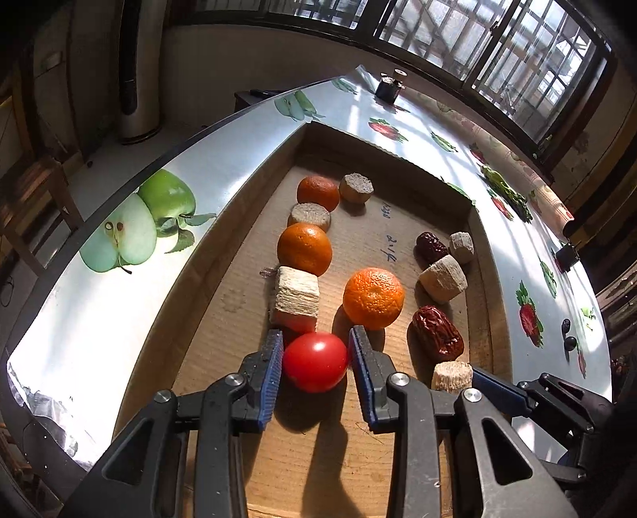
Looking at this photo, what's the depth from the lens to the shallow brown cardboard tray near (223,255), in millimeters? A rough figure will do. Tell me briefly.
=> Maybe 133 mm.
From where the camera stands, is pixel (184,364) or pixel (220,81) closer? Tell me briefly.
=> Pixel (184,364), by the look of it.
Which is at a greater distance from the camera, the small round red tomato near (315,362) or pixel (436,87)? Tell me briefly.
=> Pixel (436,87).
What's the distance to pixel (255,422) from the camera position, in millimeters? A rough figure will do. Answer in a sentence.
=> Pixel (255,422) sits about 63 mm away.
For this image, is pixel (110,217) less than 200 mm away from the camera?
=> Yes
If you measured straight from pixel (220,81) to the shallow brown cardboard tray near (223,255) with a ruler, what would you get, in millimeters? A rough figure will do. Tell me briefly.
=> Somewhere around 1616 mm.
